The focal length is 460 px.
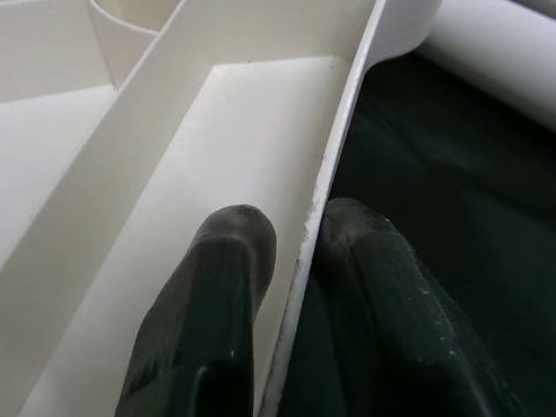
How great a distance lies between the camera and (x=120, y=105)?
0.126 metres

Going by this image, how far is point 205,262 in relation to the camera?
0.070 m

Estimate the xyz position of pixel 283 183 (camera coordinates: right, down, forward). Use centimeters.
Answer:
(0.2, -0.8, 14.7)

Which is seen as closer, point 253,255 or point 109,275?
point 253,255

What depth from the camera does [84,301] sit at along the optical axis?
12.5 centimetres

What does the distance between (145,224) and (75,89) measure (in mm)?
72

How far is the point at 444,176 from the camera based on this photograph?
164 millimetres

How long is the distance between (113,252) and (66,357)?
1.24 inches

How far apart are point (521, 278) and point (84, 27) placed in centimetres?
16.5

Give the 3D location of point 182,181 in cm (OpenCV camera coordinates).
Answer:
(-3.1, -0.9, 14.9)

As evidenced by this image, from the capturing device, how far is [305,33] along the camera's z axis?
16.3cm

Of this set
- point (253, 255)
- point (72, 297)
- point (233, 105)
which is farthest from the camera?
point (233, 105)

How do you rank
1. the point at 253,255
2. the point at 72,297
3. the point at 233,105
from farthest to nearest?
the point at 233,105, the point at 72,297, the point at 253,255

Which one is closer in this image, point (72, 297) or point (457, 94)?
point (72, 297)

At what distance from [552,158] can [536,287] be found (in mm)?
55

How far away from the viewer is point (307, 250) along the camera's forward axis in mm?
87

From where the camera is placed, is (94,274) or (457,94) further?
(457,94)

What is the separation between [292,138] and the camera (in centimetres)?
16.0

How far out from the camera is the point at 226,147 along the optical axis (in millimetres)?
158

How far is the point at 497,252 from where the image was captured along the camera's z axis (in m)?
0.150

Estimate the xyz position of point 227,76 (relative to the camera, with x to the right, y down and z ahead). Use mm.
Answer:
(-19, -50, 172)

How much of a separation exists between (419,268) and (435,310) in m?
0.011

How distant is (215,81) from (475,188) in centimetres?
10.0
